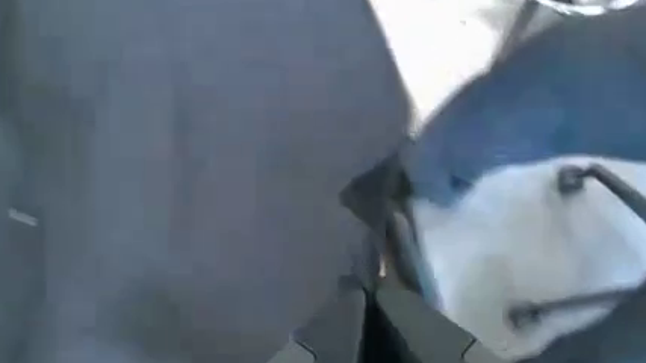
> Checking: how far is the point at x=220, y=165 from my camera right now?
Around 27.5 centimetres.
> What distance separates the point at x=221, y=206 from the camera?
About 26.2 centimetres.
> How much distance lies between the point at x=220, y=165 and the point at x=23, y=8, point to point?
I get 16.4 centimetres.
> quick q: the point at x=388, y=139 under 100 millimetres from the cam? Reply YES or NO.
NO
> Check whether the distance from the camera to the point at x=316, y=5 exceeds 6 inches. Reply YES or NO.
YES
